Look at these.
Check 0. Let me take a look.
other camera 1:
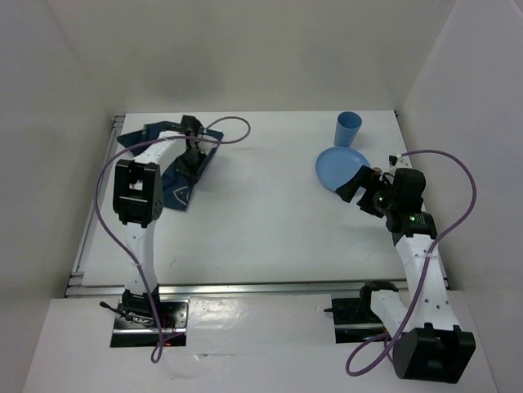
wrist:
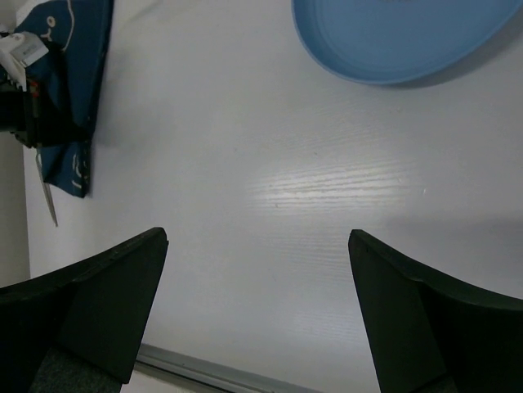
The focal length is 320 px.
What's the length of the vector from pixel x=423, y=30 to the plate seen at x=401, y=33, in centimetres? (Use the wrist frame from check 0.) 1.8 centimeters
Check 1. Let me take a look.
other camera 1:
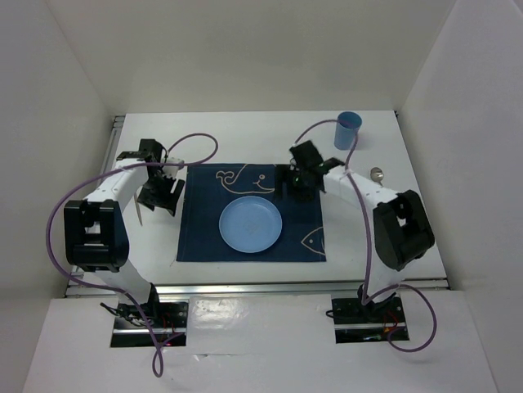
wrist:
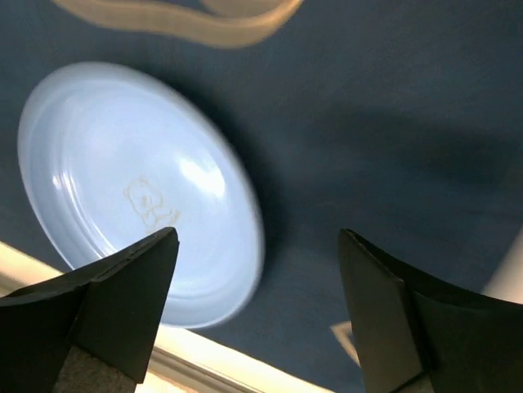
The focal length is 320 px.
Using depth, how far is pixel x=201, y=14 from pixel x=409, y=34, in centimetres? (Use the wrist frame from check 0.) 26.6 centimeters
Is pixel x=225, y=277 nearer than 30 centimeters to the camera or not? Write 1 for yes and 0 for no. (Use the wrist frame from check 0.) 0
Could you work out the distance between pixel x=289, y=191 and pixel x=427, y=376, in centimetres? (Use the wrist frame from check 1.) 15.0 centimeters
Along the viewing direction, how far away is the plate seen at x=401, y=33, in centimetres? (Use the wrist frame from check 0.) 27.6 centimeters
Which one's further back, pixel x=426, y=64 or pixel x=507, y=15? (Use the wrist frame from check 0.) pixel x=426, y=64
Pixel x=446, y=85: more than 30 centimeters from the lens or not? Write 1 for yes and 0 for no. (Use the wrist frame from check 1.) 0
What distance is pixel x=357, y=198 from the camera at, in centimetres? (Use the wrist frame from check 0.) 30.2 centimeters
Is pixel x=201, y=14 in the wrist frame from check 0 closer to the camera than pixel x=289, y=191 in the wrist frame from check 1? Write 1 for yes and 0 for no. 0
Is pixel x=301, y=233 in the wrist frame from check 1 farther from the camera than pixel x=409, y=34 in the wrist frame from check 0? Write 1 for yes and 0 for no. 0
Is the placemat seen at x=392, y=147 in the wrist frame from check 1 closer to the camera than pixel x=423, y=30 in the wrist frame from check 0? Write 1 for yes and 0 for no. 1
